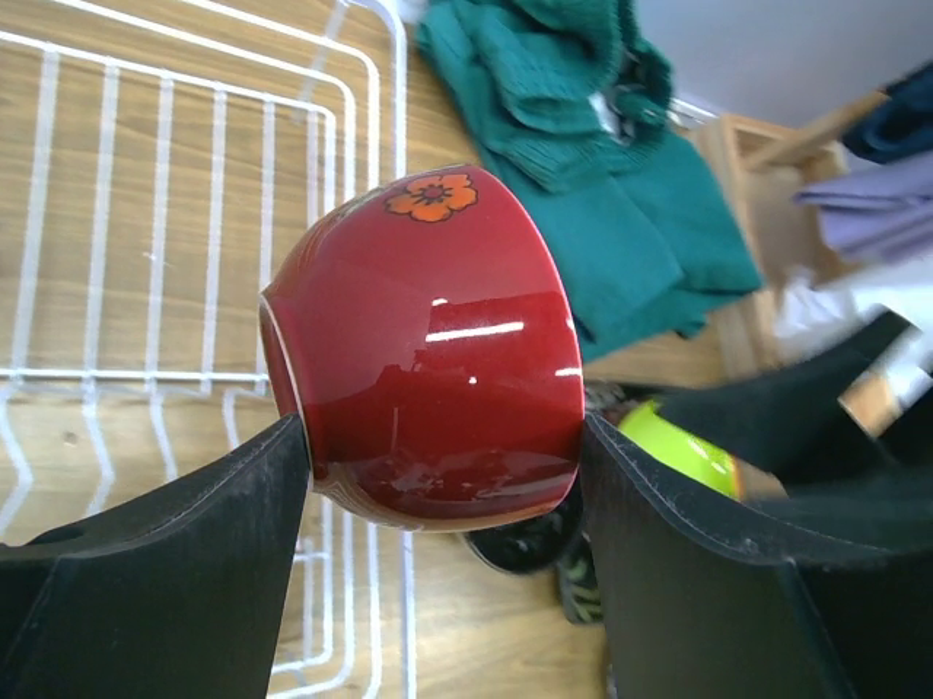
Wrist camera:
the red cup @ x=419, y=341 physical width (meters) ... 0.077
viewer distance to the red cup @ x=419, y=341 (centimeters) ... 12.9
